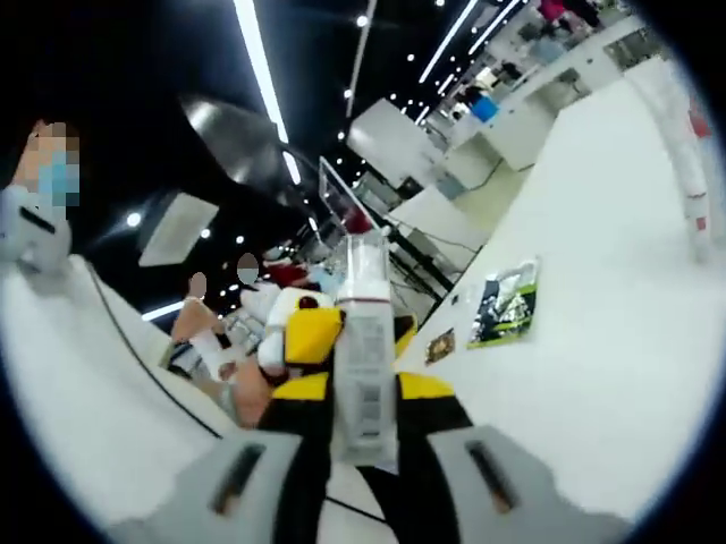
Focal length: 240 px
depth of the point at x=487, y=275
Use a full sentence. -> The image puts the point at x=487, y=275 at a depth of 1.4 ft.
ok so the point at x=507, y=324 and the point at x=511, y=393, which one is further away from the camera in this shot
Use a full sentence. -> Of the point at x=507, y=324 and the point at x=511, y=393, the one sitting further away is the point at x=507, y=324.
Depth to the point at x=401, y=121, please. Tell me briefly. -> The point at x=401, y=121 sits 13.2 ft from the camera.
